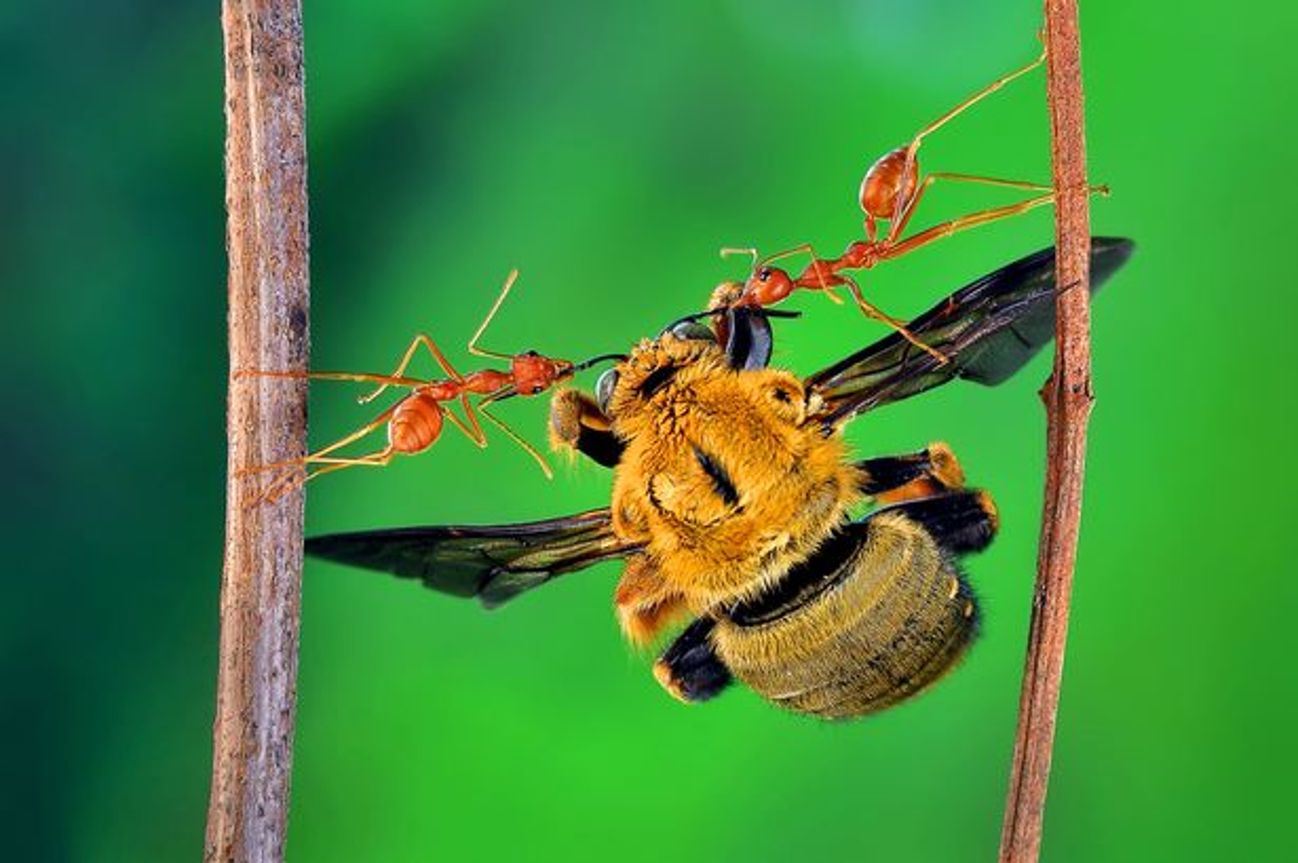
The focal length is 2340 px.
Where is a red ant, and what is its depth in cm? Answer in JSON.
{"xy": [889, 205], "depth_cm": 11.9}
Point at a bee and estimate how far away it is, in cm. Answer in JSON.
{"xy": [769, 505], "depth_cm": 10.5}
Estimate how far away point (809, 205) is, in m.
0.132
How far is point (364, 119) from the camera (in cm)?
13.4
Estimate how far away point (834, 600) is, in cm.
10.6
